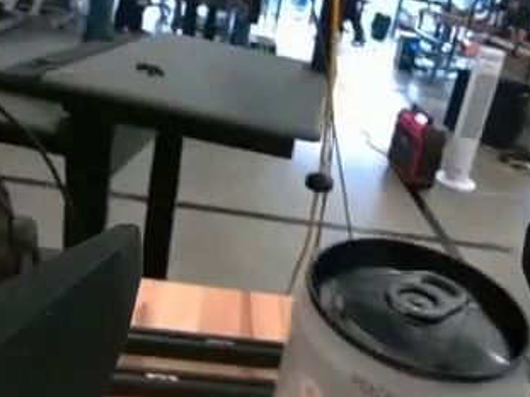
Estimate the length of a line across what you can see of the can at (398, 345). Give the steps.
True size ≈ 5.2 cm
Endpoints: (287, 345), (527, 345)
Size in pixels = 527 − 287 = 240 px
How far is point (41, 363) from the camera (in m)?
0.07
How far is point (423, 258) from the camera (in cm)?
14.8
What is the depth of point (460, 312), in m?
0.13
